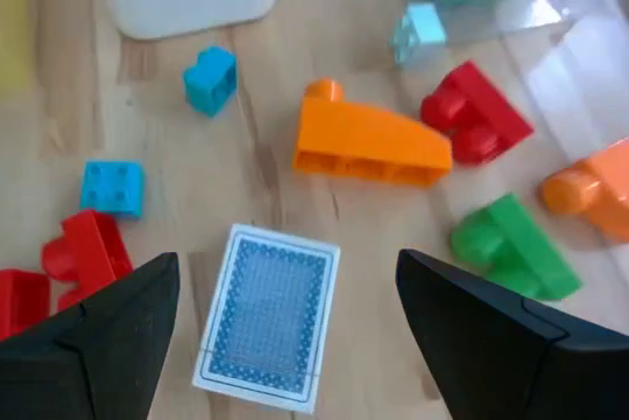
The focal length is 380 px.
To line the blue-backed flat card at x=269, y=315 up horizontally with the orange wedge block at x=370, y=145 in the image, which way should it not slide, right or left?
Left

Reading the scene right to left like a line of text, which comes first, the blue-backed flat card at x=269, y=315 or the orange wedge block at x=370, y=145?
The orange wedge block

